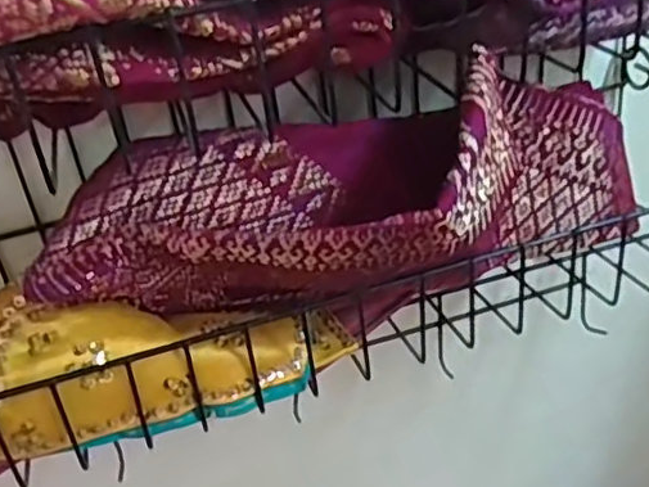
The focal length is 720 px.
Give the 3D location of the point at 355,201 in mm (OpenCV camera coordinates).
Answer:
(14, -19, 321)

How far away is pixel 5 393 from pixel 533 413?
0.583 metres

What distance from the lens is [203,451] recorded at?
30.07 inches

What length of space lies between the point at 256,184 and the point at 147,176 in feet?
0.149

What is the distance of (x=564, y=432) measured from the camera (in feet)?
2.409

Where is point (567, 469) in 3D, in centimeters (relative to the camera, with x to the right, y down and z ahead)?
(24.6, 22.9, 73.3)

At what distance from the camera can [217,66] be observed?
266mm

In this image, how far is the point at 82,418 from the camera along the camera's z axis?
302 millimetres

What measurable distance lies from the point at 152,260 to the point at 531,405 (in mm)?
547

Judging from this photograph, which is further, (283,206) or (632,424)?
(632,424)

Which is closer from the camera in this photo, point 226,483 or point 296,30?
point 296,30

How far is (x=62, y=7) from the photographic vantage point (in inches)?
8.77

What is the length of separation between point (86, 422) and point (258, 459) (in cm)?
50.4

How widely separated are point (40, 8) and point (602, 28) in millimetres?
231

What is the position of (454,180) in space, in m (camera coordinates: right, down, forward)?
(0.048, -0.023, 0.266)

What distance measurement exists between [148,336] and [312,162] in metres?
0.102

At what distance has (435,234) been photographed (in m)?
0.273

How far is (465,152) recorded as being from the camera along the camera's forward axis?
26.8 cm

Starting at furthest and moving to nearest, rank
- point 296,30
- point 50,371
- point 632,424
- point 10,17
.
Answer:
point 632,424 → point 50,371 → point 296,30 → point 10,17

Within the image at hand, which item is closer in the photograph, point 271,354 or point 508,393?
point 271,354

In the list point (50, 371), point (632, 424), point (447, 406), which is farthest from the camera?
point (447, 406)

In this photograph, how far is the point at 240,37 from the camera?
0.258 m

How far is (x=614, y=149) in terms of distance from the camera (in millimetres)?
351
